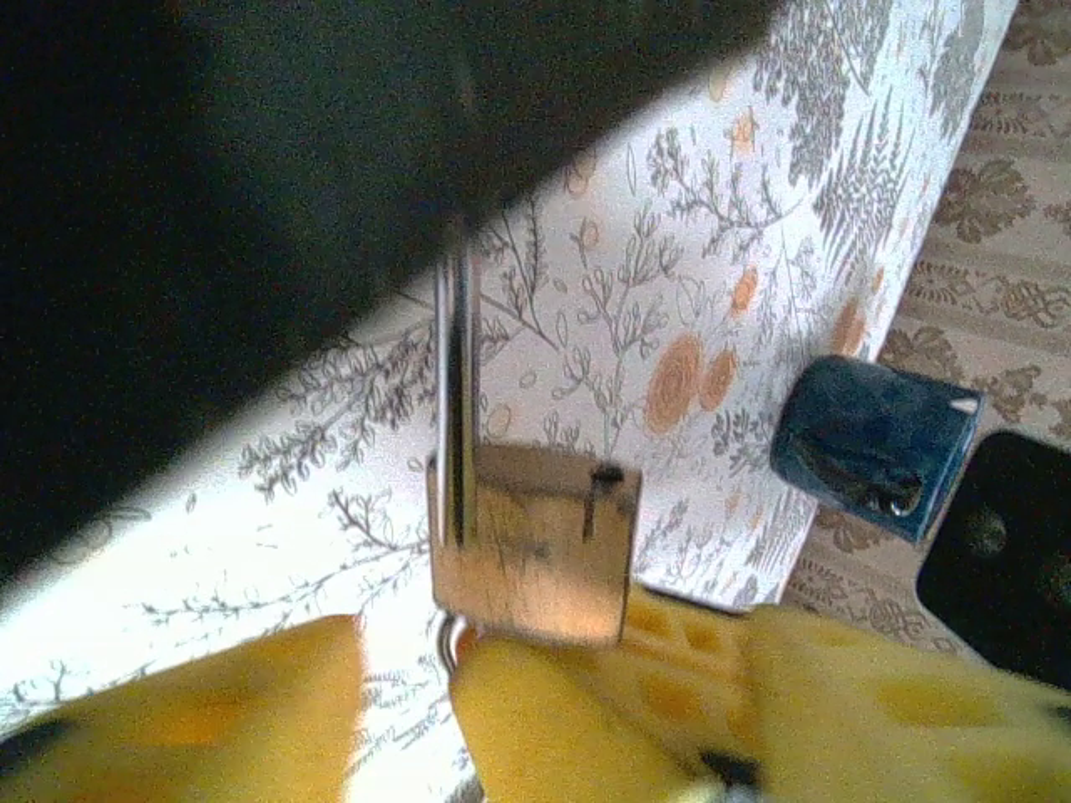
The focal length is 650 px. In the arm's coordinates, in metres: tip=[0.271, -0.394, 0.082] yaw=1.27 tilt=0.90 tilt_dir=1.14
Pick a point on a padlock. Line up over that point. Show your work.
Padlock: at (536, 544)
Spot straight below the gripper: (553, 640)
Error right in the image ≈ 0.001 m
Error up in the image ≈ 0.016 m
Image right, in the arm's axes = (cos(yaw), sin(yaw)) = (cos(1.27), sin(1.27)) = (0.296, 0.955)
Image up, in the arm's axes = (-sin(yaw), cos(yaw)) = (-0.955, 0.296)
Move = error right · image right + error up · image up = 0.001 · (0.296, 0.955) + 0.016 · (-0.955, 0.296) = (-0.015, 0.006) m
New position = tip + move = (0.271, -0.394) + (-0.015, 0.006) = (0.256, -0.388) m
Distance to move = √((-0.015)² + 0.006²) = 0.016 m
Already lined up (within 0.02 m)? 0.016 < 0.02, so yes
